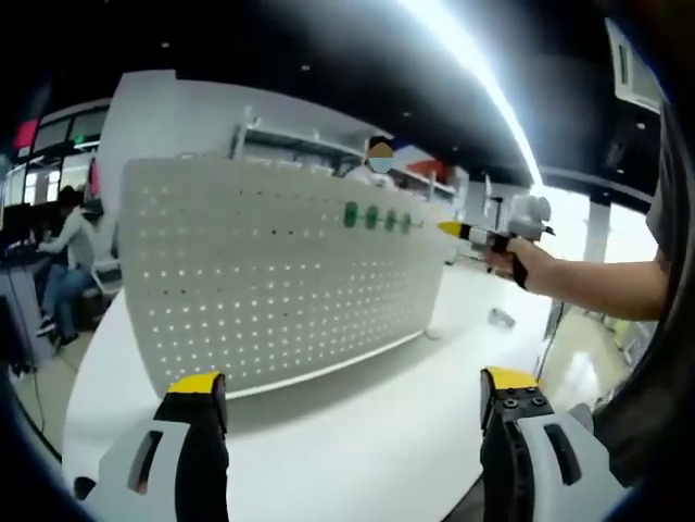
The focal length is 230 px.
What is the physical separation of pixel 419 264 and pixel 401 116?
10.803 feet

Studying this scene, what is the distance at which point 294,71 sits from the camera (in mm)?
1917

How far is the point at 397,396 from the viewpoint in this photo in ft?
1.277

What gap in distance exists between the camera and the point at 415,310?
593 mm

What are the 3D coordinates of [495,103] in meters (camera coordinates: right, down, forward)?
(1.917, -2.137, 2.018)

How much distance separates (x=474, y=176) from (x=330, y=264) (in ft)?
18.497

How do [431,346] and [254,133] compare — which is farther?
[254,133]

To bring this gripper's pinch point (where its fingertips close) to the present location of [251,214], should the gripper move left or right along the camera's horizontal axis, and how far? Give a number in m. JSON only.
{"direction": "left", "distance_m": 0.126}

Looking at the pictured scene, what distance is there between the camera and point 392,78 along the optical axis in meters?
2.043

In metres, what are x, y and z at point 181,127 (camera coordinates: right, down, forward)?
(-1.872, -1.532, 1.694)

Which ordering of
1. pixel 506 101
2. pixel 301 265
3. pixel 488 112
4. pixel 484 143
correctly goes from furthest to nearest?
1. pixel 484 143
2. pixel 488 112
3. pixel 506 101
4. pixel 301 265

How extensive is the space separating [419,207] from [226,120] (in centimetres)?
269.5

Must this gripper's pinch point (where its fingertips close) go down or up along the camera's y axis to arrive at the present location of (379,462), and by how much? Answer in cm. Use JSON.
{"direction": "down", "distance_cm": 22.9}

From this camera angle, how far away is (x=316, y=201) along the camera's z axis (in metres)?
0.330

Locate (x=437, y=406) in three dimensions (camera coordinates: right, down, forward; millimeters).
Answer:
(166, 268, 360)

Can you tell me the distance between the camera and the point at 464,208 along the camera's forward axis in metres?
4.775

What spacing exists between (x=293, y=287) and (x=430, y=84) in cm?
298.5

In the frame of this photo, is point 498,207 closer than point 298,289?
No

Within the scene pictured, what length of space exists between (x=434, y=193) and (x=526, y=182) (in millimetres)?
2672

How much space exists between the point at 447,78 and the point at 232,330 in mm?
3046

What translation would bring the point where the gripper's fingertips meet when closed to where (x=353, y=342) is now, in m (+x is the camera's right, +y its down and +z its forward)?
(0.009, 0.109, 0.344)

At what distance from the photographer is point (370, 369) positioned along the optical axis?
47.1 cm

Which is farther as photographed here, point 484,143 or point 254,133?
point 484,143

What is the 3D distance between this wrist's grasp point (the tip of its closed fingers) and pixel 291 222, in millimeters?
235

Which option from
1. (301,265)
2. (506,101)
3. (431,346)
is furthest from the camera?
(506,101)

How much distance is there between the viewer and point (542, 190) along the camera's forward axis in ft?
12.319

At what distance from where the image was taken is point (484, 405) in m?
0.082
